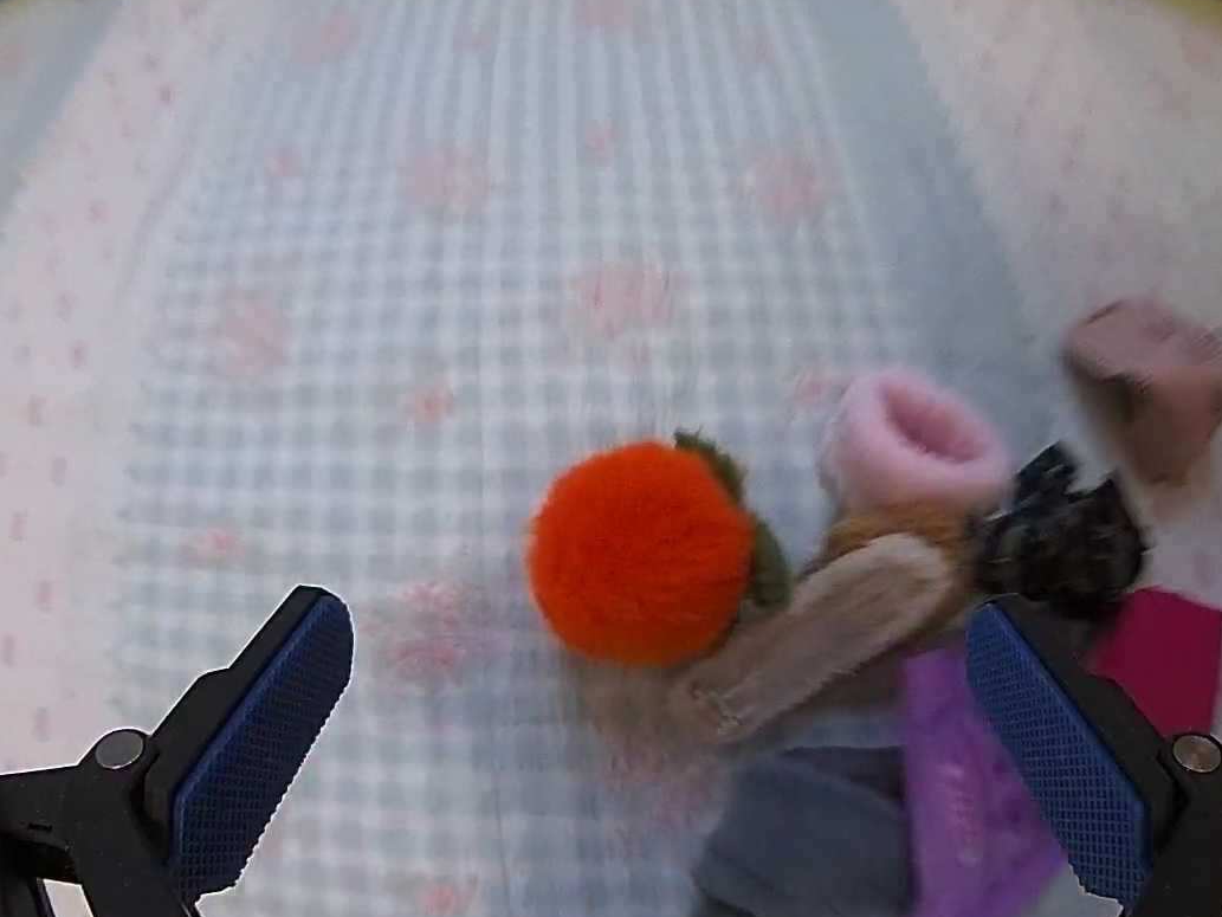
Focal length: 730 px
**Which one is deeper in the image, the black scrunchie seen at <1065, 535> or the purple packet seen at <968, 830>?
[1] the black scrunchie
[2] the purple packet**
1

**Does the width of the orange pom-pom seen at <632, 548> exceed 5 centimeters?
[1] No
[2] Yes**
2

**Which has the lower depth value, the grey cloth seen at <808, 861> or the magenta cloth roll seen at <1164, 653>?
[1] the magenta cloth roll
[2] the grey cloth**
2

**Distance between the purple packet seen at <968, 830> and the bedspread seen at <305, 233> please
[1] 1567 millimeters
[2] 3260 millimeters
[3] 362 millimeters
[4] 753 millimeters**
3

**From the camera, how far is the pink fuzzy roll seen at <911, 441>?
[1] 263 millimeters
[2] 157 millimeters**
1

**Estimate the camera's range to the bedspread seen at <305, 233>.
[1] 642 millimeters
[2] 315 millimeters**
2

